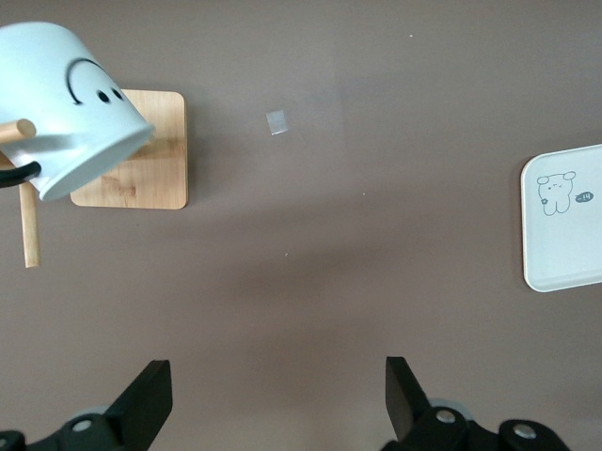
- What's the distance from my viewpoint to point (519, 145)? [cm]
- Roughly 53.2 cm
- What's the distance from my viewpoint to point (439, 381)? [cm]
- Roughly 60.6 cm
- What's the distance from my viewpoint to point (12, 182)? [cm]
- Roughly 22.9 cm
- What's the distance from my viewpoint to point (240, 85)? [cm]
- Roughly 49.5 cm
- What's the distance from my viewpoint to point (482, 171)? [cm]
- Roughly 53.7 cm
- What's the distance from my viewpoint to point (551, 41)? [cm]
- Roughly 50.4 cm
